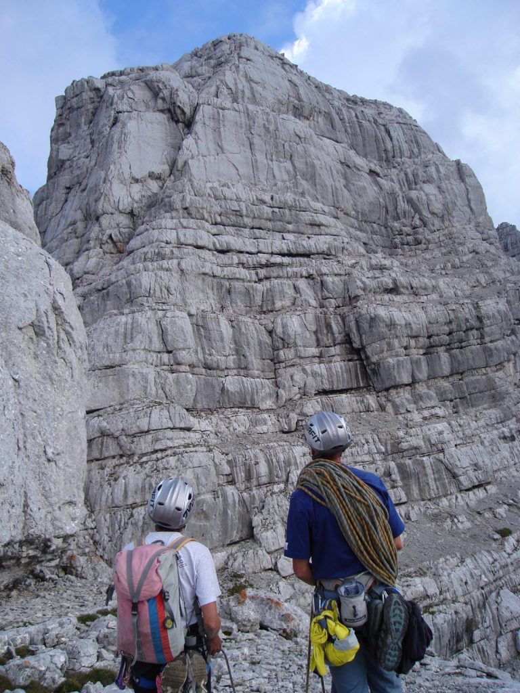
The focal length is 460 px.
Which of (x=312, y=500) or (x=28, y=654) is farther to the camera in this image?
(x=28, y=654)

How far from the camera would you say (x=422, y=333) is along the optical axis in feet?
105

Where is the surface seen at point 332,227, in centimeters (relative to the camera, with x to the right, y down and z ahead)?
(619, -1027, 3928)

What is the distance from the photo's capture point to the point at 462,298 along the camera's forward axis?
118ft

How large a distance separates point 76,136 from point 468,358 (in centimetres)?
4241

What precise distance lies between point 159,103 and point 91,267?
18124 millimetres

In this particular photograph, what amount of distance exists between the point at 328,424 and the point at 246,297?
2681 cm

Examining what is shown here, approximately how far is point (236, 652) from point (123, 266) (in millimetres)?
24814

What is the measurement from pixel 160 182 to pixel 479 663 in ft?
119

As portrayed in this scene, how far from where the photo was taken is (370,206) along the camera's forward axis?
45.6m

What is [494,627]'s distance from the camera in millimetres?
20719

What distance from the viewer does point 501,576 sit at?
22.4 metres

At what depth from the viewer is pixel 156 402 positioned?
23859 millimetres

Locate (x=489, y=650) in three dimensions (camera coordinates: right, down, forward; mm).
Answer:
(10024, 13311, 20000)

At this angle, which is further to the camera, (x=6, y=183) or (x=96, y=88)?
(x=96, y=88)

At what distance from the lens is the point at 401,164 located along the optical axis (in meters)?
51.7

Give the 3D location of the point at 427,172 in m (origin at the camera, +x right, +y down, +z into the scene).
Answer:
(18.15, -18.81, 49.53)

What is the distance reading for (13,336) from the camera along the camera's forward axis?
508 inches

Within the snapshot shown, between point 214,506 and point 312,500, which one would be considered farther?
point 214,506

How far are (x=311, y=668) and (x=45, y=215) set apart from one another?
47.3m

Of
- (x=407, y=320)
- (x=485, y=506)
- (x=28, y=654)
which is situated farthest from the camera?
(x=407, y=320)

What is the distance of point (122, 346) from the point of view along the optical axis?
25.4 m

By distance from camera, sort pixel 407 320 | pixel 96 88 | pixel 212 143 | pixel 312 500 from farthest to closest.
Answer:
pixel 96 88 → pixel 212 143 → pixel 407 320 → pixel 312 500
